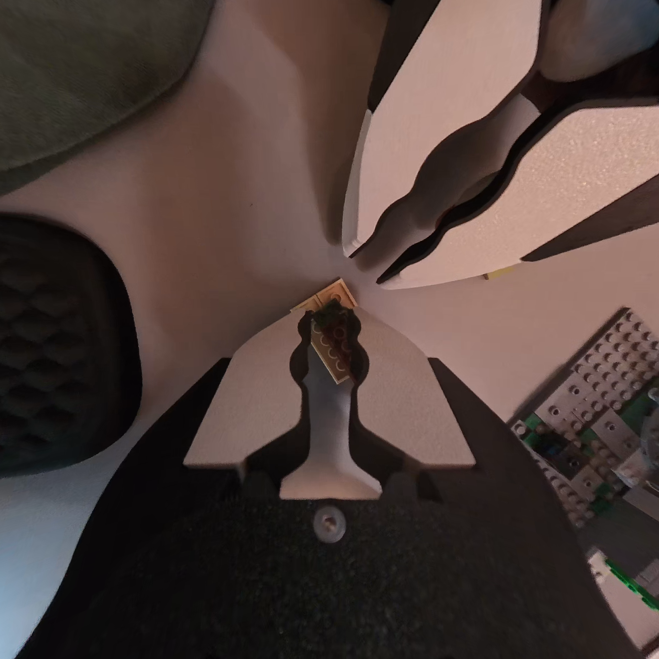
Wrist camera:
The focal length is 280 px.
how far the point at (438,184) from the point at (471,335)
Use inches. 3.3 in
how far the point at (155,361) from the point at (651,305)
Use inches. 11.1 in
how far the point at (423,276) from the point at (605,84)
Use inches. 2.7 in
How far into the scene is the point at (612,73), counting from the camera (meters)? 0.075 m
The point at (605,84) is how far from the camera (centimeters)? 7.7 cm
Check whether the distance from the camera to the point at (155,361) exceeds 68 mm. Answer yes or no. yes
